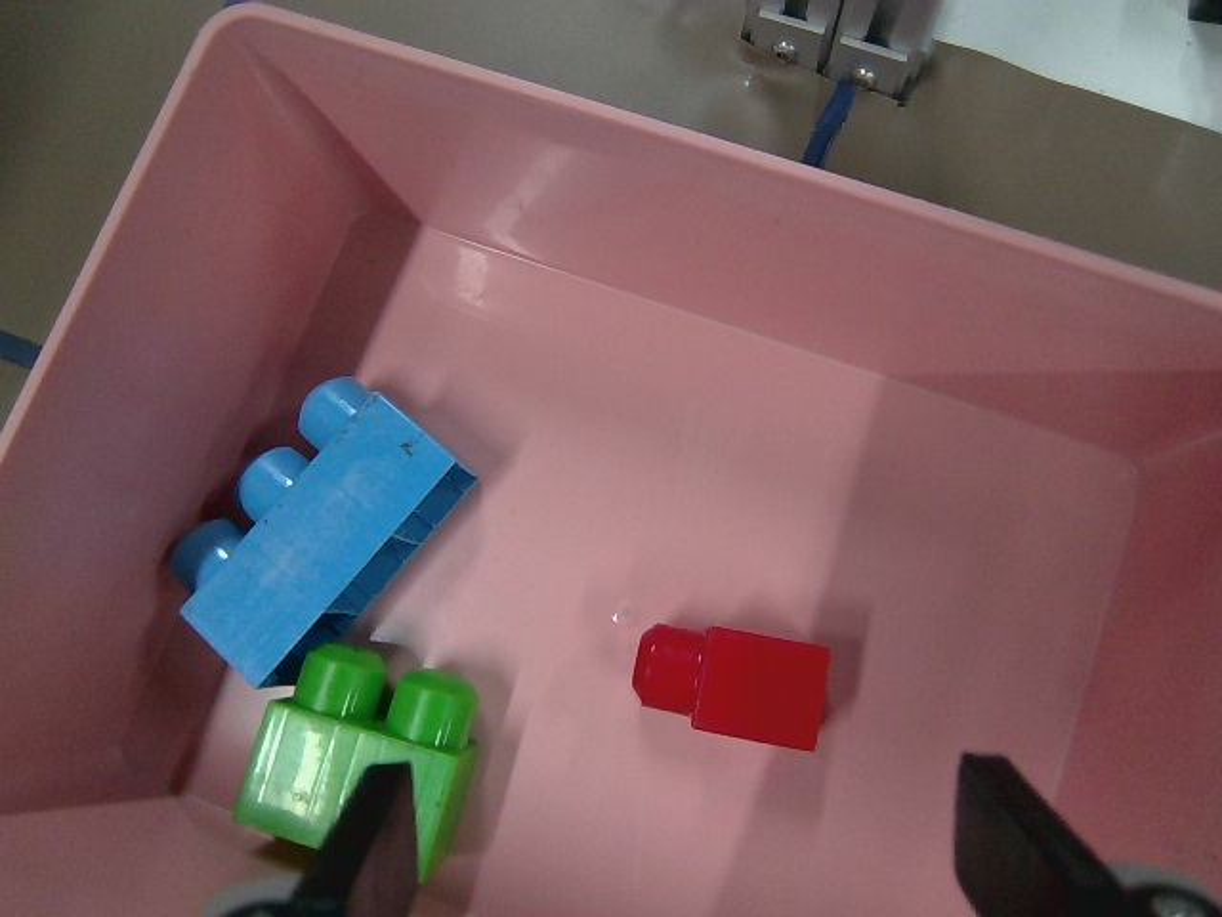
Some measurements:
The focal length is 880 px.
**How far does the green block at pixel (319, 736) lie from the point of view of this shot?**
27.3 cm

**What's the minimum gripper opening that fits around the light-blue block at pixel (346, 516)?**
6.1 cm

**teleop here, will the red block at pixel (749, 686) fit between the pads at 2 cm open?**
No

**In this image, which is closer: the red block at pixel (749, 686) or the box at pixel (749, 390)?**
The red block

**What's the depth to the light-blue block at pixel (346, 516)?**
28.3 cm

**How far is the green block at pixel (319, 736) located from the light-blue block at pixel (346, 516)?**
6.8 cm

